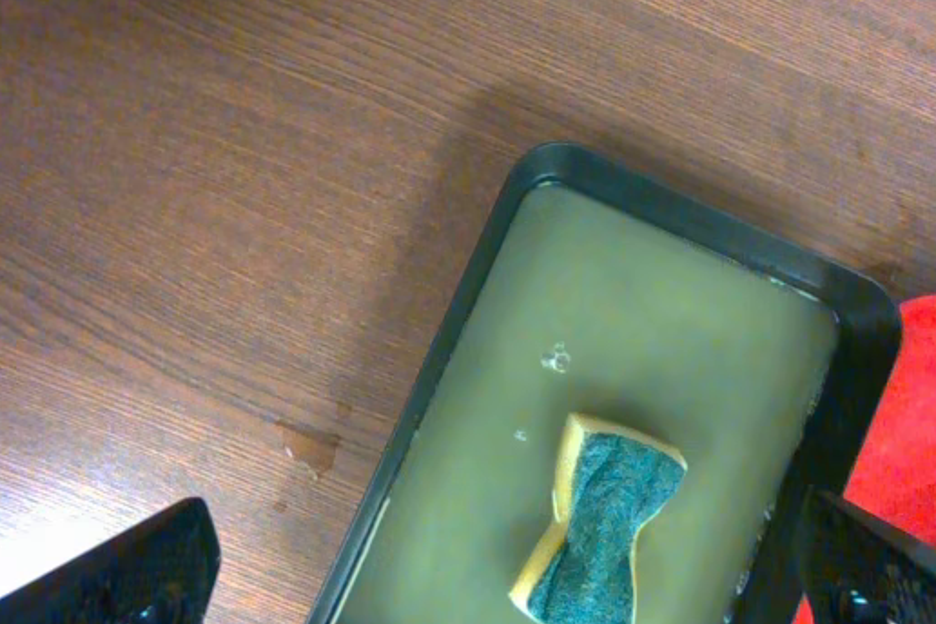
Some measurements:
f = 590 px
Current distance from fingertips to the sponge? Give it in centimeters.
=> 17.3 centimetres
